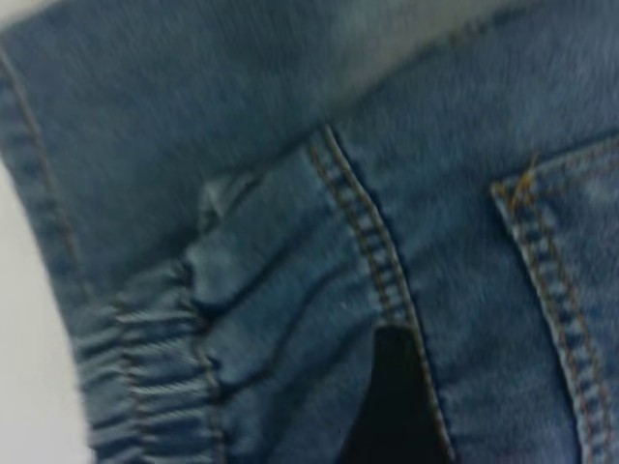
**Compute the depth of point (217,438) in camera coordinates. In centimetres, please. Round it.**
Around 23 centimeters.

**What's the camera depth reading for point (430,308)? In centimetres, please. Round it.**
Its depth is about 21 centimeters.

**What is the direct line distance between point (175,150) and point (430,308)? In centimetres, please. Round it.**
Straight line: 11 centimeters.

